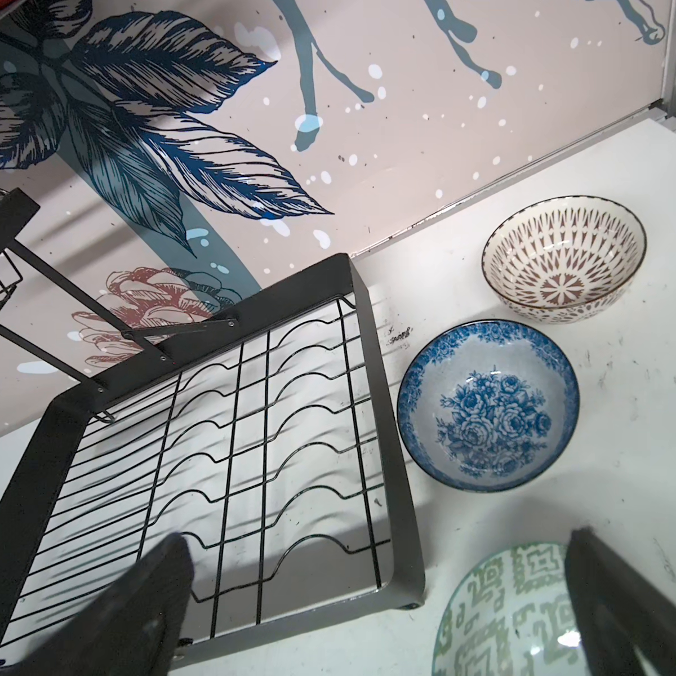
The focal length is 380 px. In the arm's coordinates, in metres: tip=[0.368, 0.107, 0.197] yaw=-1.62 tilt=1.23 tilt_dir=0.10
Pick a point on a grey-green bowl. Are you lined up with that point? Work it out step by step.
Grey-green bowl: pixel (500, 609)
Where the gripper would land if lowered vertically: (487, 629)
Offset right in the picture ≈ 0.008 m
Offset up in the picture ≈ 0.008 m
Picture right, in the arm's axes = (cos(yaw), sin(yaw)) = (cos(-1.62), sin(-1.62)) = (-0.049, -0.999)
Picture up, in the arm's axes = (-sin(yaw), cos(yaw)) = (0.999, -0.049)
Move = offset right × picture right + offset up × picture up = 0.008 × (-0.049, -0.999) + 0.008 × (0.999, -0.049) = (0.008, -0.008) m
New position = tip + move = (0.368, 0.107) + (0.008, -0.008) = (0.376, 0.099) m
Distance to move = √(0.008² + (-0.008)²) = 0.011 m
Lined up (within 0.02 m)? 0.011 < 0.02, so yes
